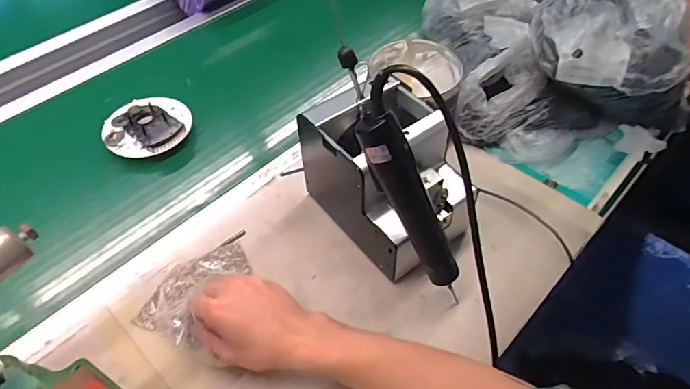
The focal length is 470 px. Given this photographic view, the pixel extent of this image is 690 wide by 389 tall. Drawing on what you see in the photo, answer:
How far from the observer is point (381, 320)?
0.51 m

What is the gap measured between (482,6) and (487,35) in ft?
0.26

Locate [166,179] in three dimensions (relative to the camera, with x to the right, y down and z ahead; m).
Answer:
(-0.257, -0.022, 0.675)

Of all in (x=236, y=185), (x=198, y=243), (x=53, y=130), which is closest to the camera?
(x=198, y=243)

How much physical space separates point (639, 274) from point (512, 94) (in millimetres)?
388

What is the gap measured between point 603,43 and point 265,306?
1.747ft

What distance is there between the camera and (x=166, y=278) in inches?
21.32

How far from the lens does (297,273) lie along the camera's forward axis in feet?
1.83

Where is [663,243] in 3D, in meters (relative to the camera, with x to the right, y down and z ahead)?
(0.504, 0.077, 0.739)

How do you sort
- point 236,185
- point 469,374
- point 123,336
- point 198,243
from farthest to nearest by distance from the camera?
point 236,185, point 198,243, point 123,336, point 469,374

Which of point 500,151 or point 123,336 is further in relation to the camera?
point 500,151

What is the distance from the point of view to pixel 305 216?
1.979 feet

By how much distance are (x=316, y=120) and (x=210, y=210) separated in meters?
0.21

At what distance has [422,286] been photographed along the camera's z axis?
0.53 m

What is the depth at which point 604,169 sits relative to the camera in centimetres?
66.4

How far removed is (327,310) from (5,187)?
50.9 centimetres

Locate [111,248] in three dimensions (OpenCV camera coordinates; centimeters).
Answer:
(-30.3, 7.1, 60.7)

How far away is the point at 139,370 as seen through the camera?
48.9cm

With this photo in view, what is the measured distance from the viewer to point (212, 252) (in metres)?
0.56

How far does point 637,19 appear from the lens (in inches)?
23.24

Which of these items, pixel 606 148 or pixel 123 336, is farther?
pixel 606 148

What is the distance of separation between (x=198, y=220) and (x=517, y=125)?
1.502ft
